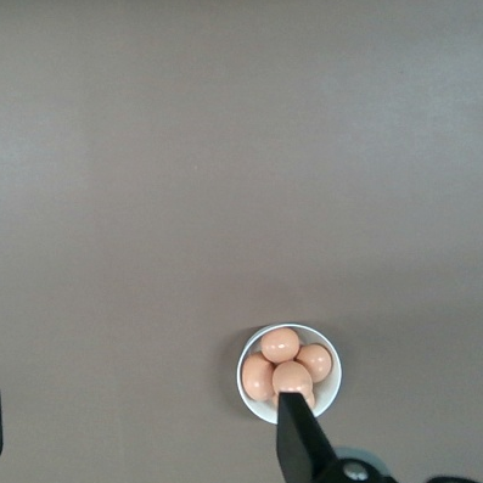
* **the white bowl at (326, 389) left or right of hand:** Right
* **measured fingertip distance to the egg at (281, 343):** 15.2 inches
* **fingertips to the white bowl along approach axis:** 13.9 inches
